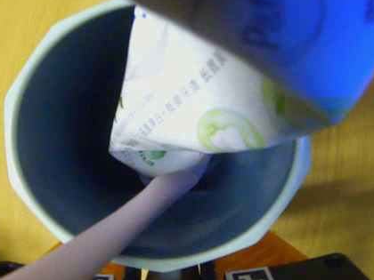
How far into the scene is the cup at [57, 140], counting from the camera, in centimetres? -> 9.8 centimetres.
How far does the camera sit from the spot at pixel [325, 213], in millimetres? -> 160 millimetres.
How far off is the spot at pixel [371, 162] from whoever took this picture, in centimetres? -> 15.3 centimetres.
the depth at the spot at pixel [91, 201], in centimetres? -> 10.1 centimetres.
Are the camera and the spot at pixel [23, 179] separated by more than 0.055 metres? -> Yes.
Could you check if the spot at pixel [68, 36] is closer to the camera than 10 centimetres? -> Yes.
